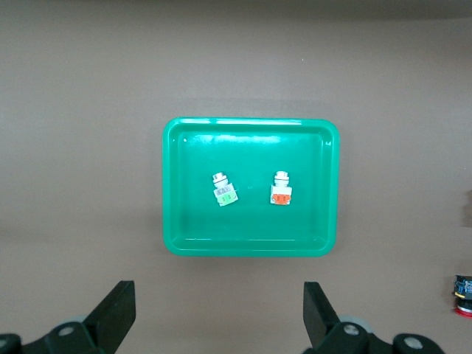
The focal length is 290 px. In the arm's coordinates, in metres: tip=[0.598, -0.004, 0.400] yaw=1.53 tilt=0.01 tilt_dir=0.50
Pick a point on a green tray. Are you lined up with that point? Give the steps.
Green tray: at (248, 149)
Spot straight below the gripper: (231, 193)
Gap right in the image ≈ 0.034 m
Gap up in the image ≈ 0.082 m
Image right, in the arm's axes = (cos(yaw), sin(yaw)) = (cos(1.53), sin(1.53)) = (0.041, 0.999)
Image up, in the arm's axes = (-sin(yaw), cos(yaw)) = (-0.999, 0.041)
Move = gap right × image right + gap up × image up = 0.034 × (0.041, 0.999) + 0.082 × (-0.999, 0.041) = (-0.081, 0.037) m
Target = tip + move = (0.598, -0.004) + (-0.081, 0.037) = (0.517, 0.033) m
Length of the move = √((-0.081)² + 0.037²) = 0.089 m
Lined up (within 0.02 m)? 0.089 ≥ 0.02, so no
